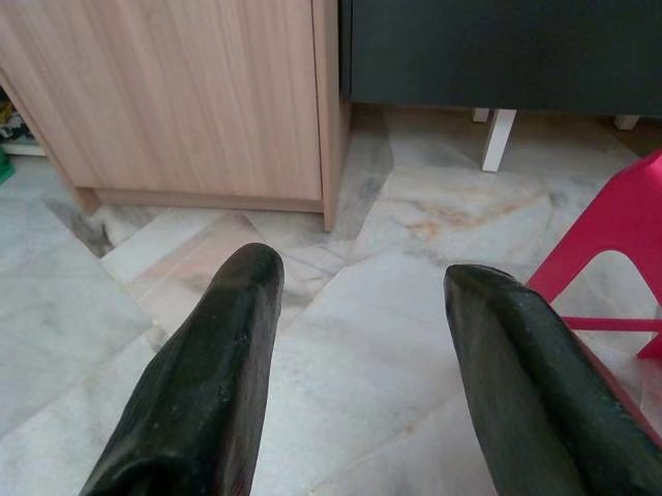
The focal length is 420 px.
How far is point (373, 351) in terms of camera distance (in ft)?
2.353

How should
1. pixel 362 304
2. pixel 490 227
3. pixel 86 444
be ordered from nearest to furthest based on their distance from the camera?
pixel 86 444 → pixel 362 304 → pixel 490 227

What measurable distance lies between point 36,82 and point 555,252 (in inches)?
33.96

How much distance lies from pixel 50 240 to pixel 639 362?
45.59 inches

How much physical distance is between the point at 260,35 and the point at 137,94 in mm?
254

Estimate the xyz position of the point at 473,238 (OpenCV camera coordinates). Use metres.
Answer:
(0.295, -0.025, 0.891)

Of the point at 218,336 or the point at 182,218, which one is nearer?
the point at 218,336

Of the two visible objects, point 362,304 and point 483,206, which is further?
point 483,206

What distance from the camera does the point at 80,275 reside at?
840 mm

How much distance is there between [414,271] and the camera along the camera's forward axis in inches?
32.89

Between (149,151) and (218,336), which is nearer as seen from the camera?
(218,336)

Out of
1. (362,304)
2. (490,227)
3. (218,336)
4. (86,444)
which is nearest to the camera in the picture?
(218,336)

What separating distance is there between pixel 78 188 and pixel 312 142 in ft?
1.761

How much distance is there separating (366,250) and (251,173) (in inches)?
10.94

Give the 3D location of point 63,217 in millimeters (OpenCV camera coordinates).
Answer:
(-616, -74, 955)

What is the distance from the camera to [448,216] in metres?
0.937

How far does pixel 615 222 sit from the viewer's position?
0.381m

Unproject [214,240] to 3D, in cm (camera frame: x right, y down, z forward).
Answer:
(-25.4, -2.0, 89.9)

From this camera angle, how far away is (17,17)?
645 mm

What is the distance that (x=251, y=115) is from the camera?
0.724 metres

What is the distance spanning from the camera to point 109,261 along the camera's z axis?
0.863 metres

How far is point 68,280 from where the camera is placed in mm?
833

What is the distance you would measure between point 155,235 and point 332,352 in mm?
477
